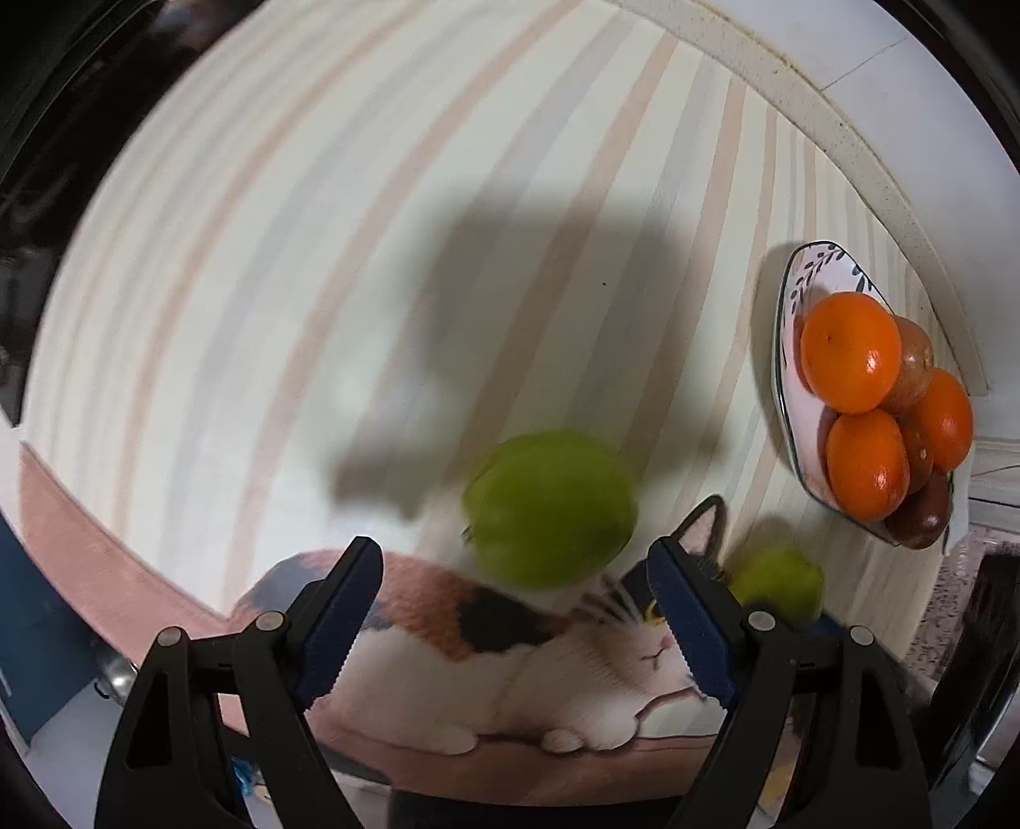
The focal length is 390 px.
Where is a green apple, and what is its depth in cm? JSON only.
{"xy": [552, 508], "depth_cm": 11.2}
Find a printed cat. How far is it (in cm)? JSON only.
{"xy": [510, 645], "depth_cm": 16.2}
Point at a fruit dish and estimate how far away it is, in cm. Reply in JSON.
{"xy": [823, 268], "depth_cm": 17.0}
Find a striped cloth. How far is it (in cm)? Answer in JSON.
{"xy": [383, 223], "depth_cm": 14.4}
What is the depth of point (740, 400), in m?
0.18
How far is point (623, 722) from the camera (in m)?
0.18
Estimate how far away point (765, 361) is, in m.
0.18
